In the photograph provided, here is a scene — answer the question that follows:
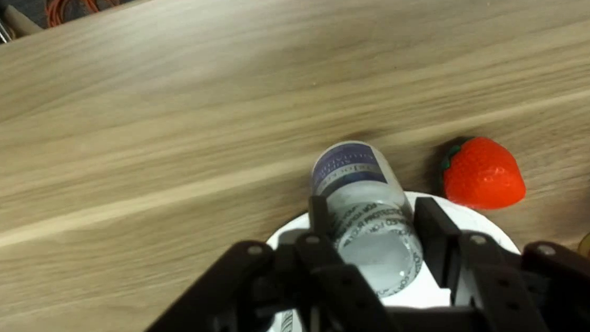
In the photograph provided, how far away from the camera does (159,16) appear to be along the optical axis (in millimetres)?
229

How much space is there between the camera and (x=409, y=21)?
227mm

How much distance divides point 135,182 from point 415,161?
19.7 cm

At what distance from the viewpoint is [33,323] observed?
0.334 metres

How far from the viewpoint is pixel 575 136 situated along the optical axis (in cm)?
25.4

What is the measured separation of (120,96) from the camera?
0.250m

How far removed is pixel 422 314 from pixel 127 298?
0.957ft

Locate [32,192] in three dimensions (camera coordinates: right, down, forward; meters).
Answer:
(-0.188, 0.019, 0.280)

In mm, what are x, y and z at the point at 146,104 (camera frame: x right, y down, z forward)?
(-96, -40, 252)

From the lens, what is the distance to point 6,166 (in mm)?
272

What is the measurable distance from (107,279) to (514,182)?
303 millimetres

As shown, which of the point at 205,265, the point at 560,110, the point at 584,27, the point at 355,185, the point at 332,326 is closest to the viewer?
the point at 332,326

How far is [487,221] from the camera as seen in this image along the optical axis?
25.6cm

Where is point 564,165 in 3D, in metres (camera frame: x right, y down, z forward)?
(0.186, 0.000, 0.263)

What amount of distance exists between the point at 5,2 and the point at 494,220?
1540 mm

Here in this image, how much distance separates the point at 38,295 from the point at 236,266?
297mm

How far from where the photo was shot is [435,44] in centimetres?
23.2

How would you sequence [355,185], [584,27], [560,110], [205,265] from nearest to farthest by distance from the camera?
1. [355,185]
2. [584,27]
3. [560,110]
4. [205,265]

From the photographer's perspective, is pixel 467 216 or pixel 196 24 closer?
pixel 196 24

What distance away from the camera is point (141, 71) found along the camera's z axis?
24.3cm

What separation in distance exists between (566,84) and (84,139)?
1.034 feet

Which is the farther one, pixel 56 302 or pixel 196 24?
pixel 56 302
